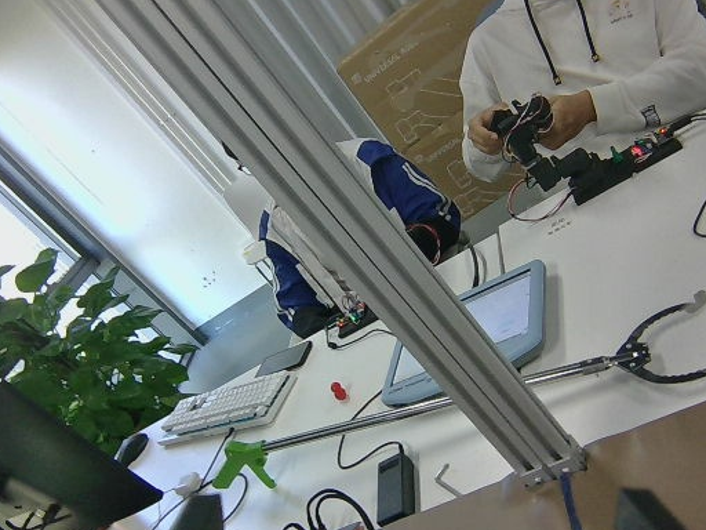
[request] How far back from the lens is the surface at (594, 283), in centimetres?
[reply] 95.8 cm
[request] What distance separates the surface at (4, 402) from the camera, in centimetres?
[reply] 94.9 cm
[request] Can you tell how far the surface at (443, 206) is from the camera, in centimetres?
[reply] 162.7 cm
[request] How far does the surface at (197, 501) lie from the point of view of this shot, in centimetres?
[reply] 14.0 cm
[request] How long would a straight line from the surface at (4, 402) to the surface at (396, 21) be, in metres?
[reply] 2.314 m
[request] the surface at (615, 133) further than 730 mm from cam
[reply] yes
